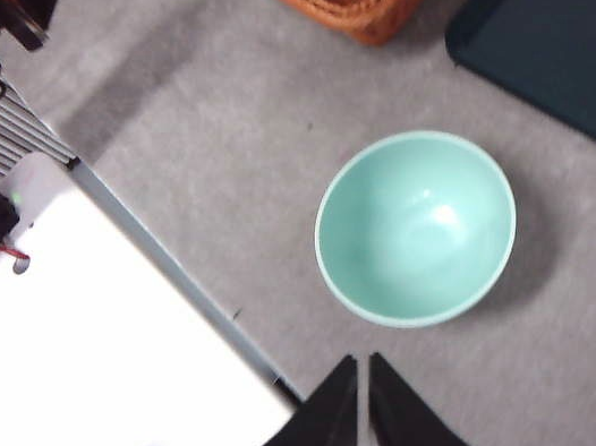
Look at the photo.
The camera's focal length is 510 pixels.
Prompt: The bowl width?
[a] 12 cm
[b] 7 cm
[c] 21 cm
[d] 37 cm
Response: [a] 12 cm

